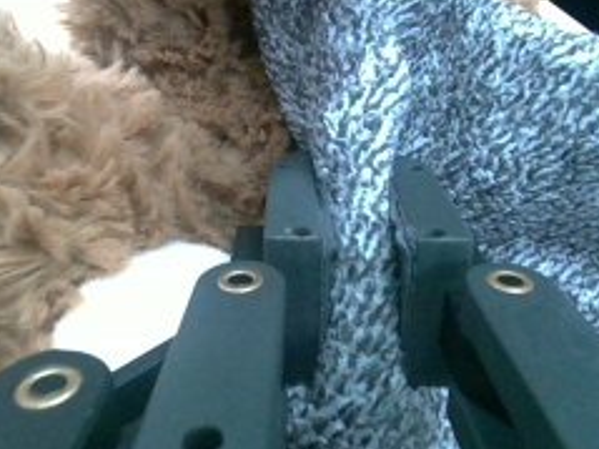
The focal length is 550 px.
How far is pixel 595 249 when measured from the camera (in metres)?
0.126

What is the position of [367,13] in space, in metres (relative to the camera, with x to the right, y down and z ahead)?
(0.013, -0.040, 0.102)

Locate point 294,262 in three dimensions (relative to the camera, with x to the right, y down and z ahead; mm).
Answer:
(-1, 6, 82)

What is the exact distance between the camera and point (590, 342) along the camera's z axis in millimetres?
63

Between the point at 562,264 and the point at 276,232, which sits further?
the point at 562,264

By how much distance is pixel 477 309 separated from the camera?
0.070 meters

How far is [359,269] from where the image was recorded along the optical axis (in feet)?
0.289

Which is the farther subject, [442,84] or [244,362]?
[442,84]

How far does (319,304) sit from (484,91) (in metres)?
0.062

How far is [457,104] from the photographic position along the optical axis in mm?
115

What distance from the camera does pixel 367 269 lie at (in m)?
0.088

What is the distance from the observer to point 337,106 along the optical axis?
99 mm

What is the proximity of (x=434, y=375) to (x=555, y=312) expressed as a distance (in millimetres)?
25

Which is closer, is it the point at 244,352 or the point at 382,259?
the point at 244,352

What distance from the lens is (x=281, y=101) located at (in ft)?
0.363

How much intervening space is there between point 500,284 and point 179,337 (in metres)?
0.044

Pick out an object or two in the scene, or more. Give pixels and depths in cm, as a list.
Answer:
- grey knit garment (555, 159): 11.7 cm

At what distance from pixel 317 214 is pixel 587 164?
0.222 feet
